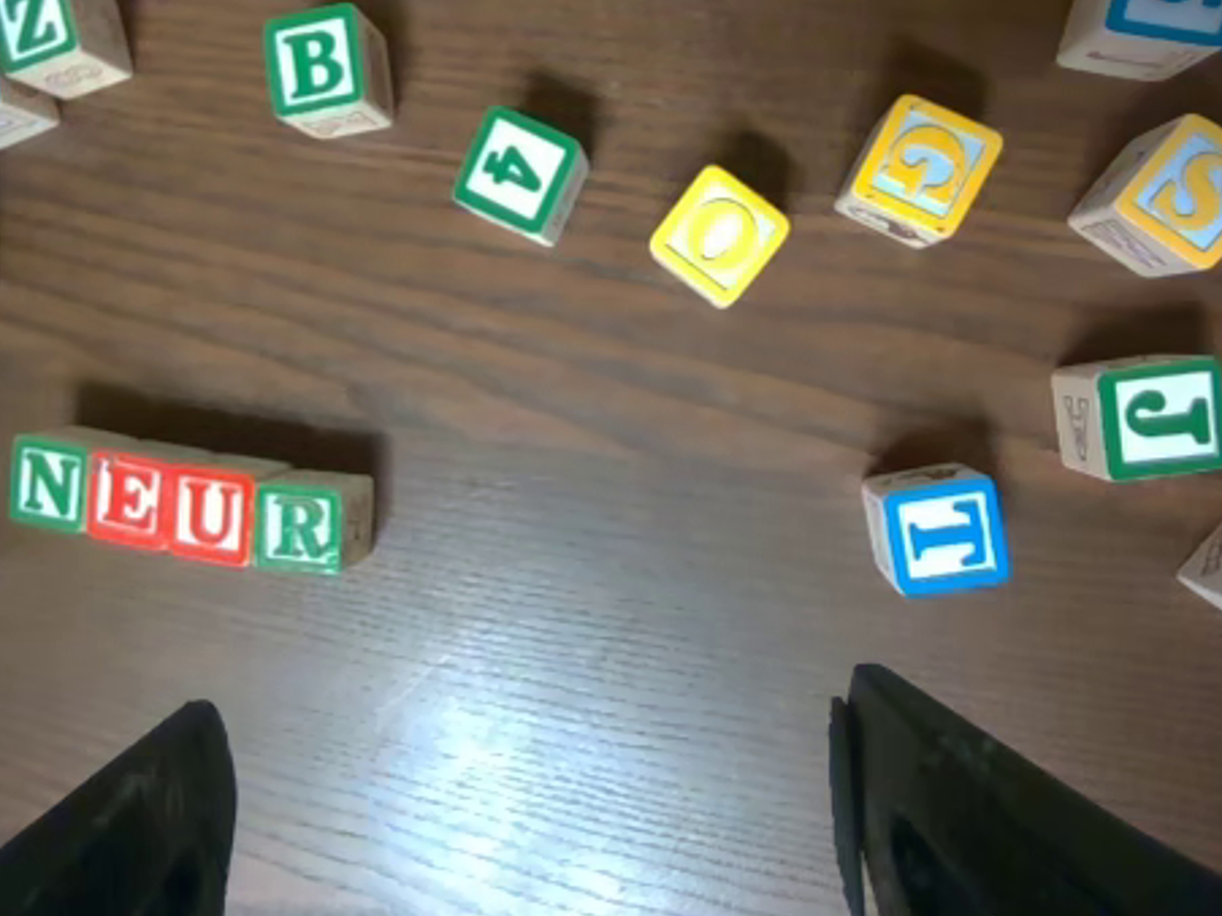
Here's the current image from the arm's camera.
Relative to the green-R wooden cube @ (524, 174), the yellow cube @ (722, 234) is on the right in the image.
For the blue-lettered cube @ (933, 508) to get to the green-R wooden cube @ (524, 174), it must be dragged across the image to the left.
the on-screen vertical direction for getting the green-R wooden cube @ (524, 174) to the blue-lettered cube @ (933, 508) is down
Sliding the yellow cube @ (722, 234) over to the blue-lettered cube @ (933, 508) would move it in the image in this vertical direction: down.
